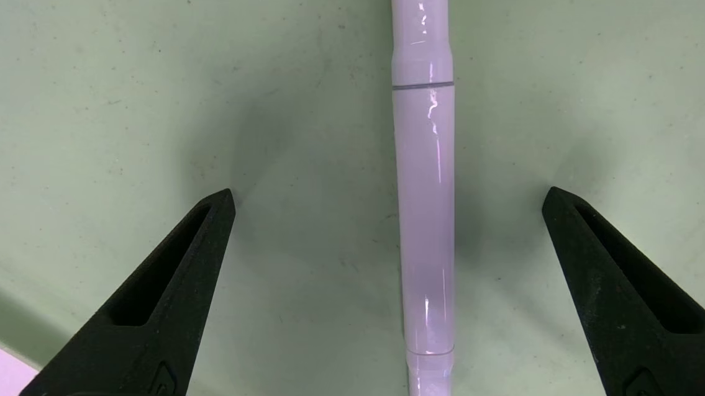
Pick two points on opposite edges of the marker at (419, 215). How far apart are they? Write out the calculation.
Real span ≈ 1.5 cm
Edge pixels: (399, 216), (454, 214)
Span in the image = √((454 - 399)² + (216 - 214)²) = 55 px
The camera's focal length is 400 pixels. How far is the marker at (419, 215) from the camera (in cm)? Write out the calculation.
Distance = focal length × real span / span in the image = 400 × 1.5 / 55 = 10.9 cm
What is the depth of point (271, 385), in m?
0.144
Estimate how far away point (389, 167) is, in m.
0.118
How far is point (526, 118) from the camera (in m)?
0.112
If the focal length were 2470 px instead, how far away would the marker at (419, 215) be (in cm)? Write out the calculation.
Distance = focal length × real span / span in the image = 2470 × 1.5 / 55 = 67.4 cm
